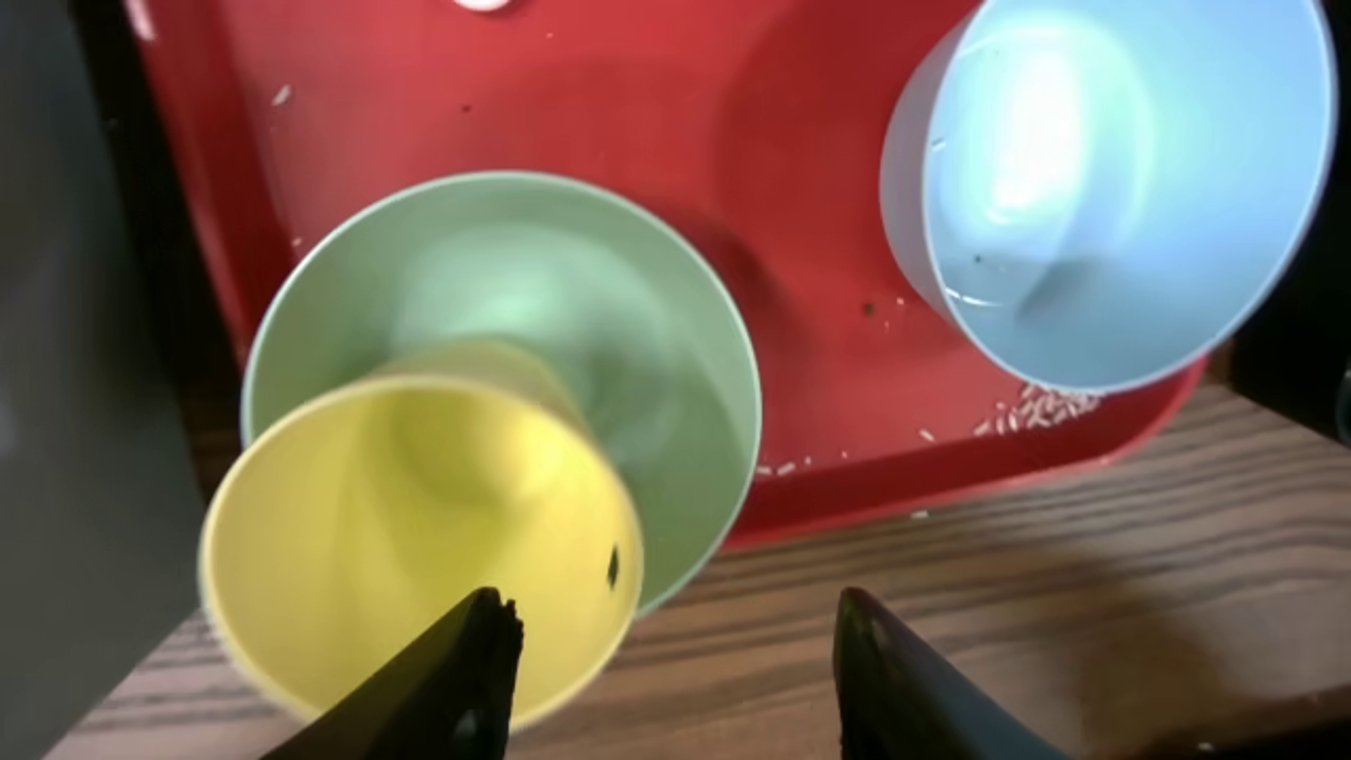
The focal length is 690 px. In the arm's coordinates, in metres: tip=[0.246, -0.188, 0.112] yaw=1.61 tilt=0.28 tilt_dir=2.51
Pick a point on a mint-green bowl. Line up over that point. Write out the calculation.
Mint-green bowl: pixel (611, 317)
Going straight down, the gripper lands at: (638, 518)
Offset right in the picture ≈ 0.001 m
Offset up in the picture ≈ 0.027 m
Picture right, in the arm's axes = (cos(yaw), sin(yaw)) = (cos(1.61), sin(1.61)) = (-0.039, 0.999)
Picture up, in the arm's axes = (-sin(yaw), cos(yaw)) = (-0.999, -0.039)
Move = offset right × picture right + offset up × picture up = 0.001 × (-0.039, 0.999) + 0.027 × (-0.999, -0.039) = (-0.027, 0.000) m
New position = tip + move = (0.246, -0.188) + (-0.027, 0.000) = (0.219, -0.188) m
Length of the move = √((-0.027)² + 0.000²) = 0.027 m
Already lined up (within 0.02 m)? 0.027 ≥ 0.02, so no
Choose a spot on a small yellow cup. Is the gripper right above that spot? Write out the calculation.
Small yellow cup: pixel (423, 539)
Going straight down, the gripper lands at: (638, 518)
Offset right in the picture ≈ -0.051 m
Offset up in the picture ≈ -0.027 m
Picture right, in the arm's axes = (cos(yaw), sin(yaw)) = (cos(1.61), sin(1.61)) = (-0.039, 0.999)
Picture up, in the arm's axes = (-sin(yaw), cos(yaw)) = (-0.999, -0.039)
Move = offset right × picture right + offset up × picture up = -0.051 × (-0.039, 0.999) + (-0.027) × (-0.999, -0.039) = (0.029, -0.050) m
New position = tip + move = (0.246, -0.188) + (0.029, -0.050) = (0.275, -0.238) m
Length of the move = √(0.029² + (-0.050)²) = 0.058 m
Lined up (within 0.02 m)? 0.058 ≥ 0.02, so no
